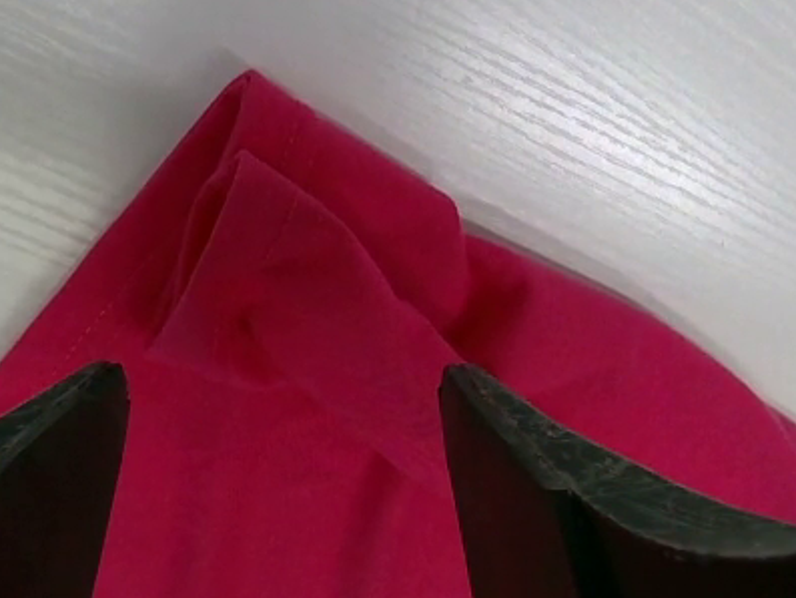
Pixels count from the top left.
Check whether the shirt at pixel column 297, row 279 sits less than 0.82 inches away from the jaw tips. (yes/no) No
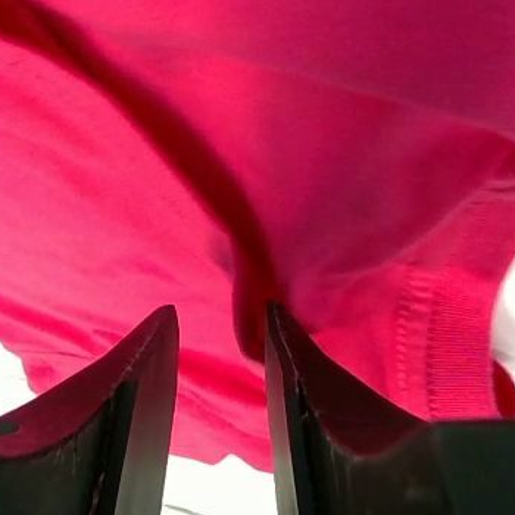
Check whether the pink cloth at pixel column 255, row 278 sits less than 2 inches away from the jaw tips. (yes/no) Yes
